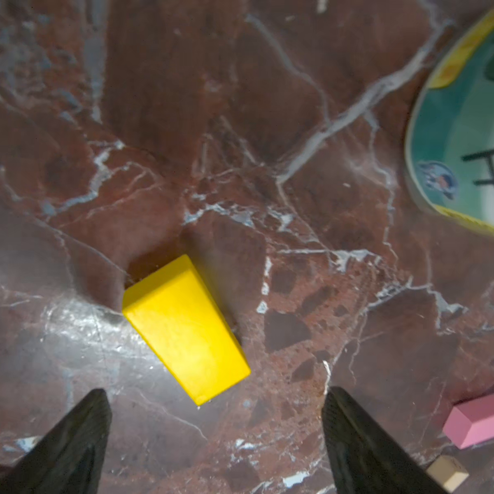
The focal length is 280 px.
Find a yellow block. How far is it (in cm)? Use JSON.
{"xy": [185, 329], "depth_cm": 10.7}
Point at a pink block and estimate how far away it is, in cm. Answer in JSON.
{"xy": [484, 417], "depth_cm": 21.0}
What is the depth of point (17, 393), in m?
0.115
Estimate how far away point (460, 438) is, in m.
0.217
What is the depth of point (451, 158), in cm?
10.1
